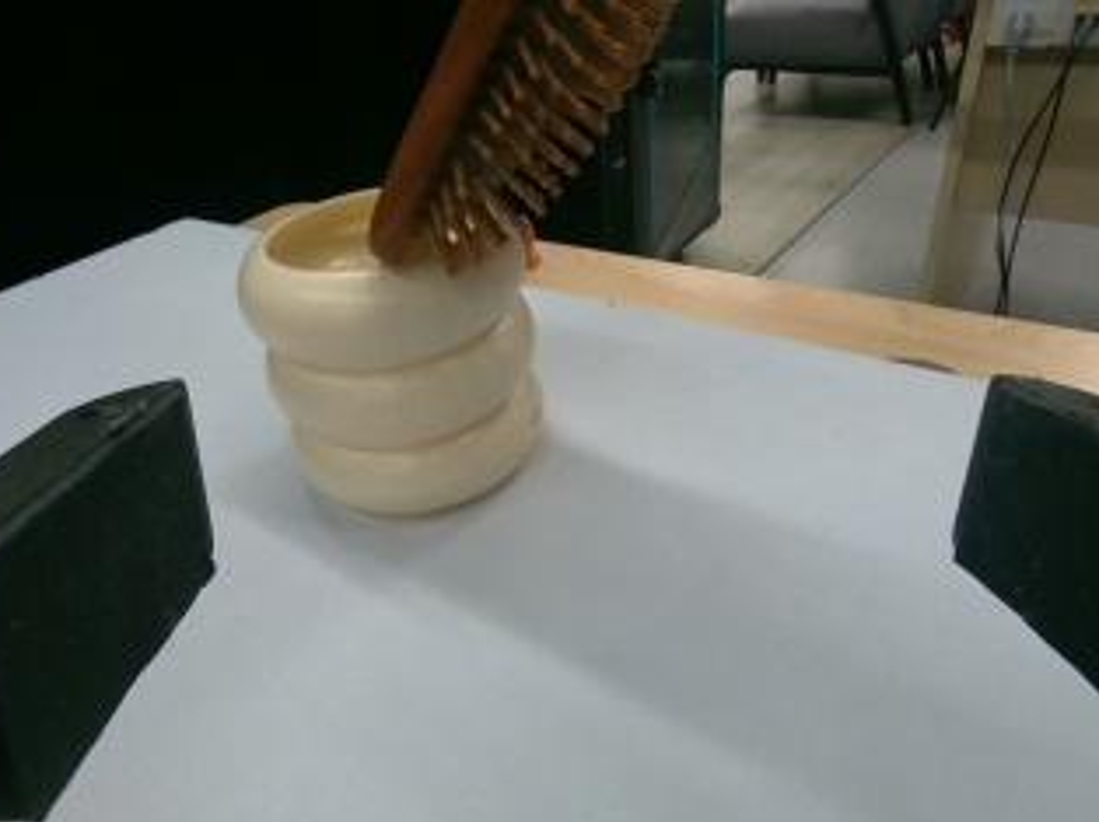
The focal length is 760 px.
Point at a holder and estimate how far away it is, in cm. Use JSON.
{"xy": [393, 369], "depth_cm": 25.1}
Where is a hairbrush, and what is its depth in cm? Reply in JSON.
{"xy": [512, 110], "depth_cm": 19.5}
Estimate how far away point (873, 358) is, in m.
0.343
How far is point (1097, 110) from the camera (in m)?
1.143
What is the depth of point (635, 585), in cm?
24.9
